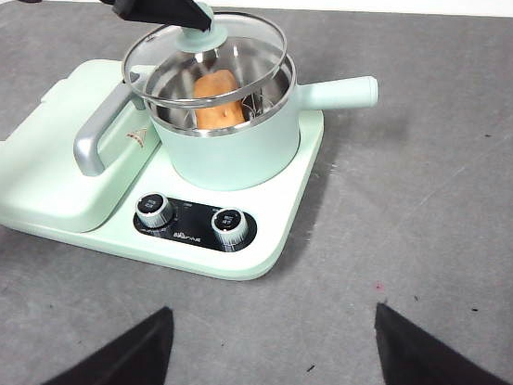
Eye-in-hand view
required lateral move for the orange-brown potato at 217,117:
Left.
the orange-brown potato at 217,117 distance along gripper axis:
12 in.
